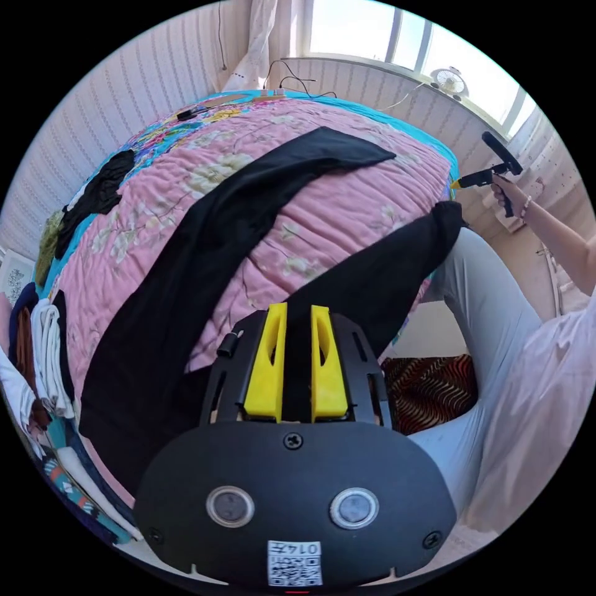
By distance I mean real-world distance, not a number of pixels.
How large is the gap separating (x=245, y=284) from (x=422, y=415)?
41.6 cm

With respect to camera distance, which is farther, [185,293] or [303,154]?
[303,154]

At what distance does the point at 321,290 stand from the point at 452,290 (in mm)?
323

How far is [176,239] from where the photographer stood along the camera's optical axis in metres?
0.231

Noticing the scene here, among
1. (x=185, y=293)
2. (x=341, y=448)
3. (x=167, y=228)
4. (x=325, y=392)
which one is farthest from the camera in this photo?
(x=167, y=228)

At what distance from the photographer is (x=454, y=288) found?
293 mm

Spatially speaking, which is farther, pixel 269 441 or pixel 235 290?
pixel 235 290

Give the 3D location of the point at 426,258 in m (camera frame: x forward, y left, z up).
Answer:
(0.264, -0.229, 0.083)

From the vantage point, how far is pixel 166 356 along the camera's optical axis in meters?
0.182

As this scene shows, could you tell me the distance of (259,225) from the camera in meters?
0.242

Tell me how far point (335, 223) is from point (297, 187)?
9.7 centimetres

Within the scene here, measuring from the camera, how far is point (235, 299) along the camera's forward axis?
0.697ft

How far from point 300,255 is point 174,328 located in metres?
0.196

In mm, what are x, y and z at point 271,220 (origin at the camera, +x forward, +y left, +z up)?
(248, 45, 129)

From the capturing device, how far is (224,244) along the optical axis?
231 mm

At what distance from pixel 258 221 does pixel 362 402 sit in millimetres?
260

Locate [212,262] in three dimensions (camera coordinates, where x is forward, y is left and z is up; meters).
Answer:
(0.222, 0.124, 0.058)

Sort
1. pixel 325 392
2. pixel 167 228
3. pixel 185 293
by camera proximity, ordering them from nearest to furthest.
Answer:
pixel 325 392 → pixel 185 293 → pixel 167 228

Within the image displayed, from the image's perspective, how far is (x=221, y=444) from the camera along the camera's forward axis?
0.043m

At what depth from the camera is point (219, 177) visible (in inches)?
11.29

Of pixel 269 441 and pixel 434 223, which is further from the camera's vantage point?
pixel 434 223

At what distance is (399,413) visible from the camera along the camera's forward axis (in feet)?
1.082
